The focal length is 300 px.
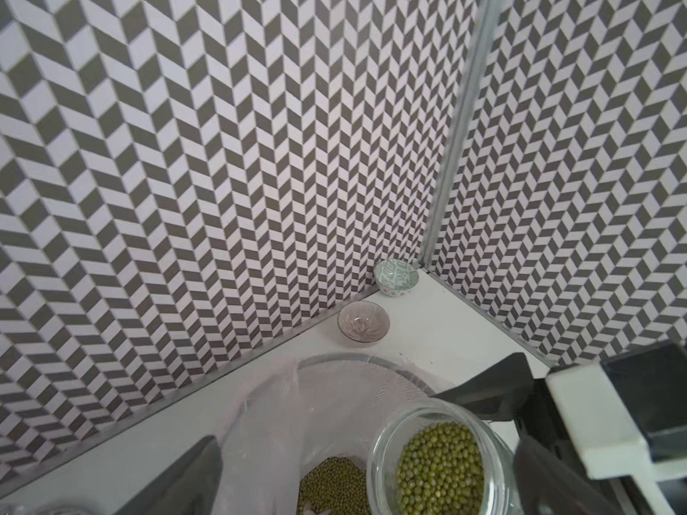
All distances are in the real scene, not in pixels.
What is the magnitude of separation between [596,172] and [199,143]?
0.65 metres

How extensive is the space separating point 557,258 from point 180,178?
0.70m

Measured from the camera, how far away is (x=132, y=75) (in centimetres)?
33.1

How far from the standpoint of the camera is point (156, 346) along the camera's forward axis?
514mm

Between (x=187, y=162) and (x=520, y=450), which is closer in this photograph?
(x=520, y=450)

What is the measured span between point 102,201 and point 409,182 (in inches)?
22.97

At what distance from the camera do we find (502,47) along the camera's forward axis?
59.2 centimetres

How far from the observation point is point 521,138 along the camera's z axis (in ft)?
2.00

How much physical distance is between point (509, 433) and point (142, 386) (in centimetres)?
61.4

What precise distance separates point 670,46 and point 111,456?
1017 mm

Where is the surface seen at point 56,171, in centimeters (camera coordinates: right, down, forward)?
(-31.1, -8.6, 33.3)

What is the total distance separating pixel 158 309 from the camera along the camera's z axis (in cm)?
48.6

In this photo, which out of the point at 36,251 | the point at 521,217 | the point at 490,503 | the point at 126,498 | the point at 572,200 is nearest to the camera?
the point at 490,503

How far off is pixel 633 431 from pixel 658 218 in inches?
22.89

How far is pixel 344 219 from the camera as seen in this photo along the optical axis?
2.119 ft

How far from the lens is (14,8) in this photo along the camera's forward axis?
268 millimetres

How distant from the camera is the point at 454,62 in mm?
612

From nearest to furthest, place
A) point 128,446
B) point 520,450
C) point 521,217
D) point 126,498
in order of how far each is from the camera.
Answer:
point 520,450, point 126,498, point 128,446, point 521,217

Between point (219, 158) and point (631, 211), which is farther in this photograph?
point (631, 211)

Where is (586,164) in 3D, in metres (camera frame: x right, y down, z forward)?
(0.435, -0.155, 0.537)

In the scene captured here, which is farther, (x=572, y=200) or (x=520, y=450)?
(x=572, y=200)

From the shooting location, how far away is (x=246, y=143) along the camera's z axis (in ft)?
1.44

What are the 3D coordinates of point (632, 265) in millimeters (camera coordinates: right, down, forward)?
(513, 13, 523)
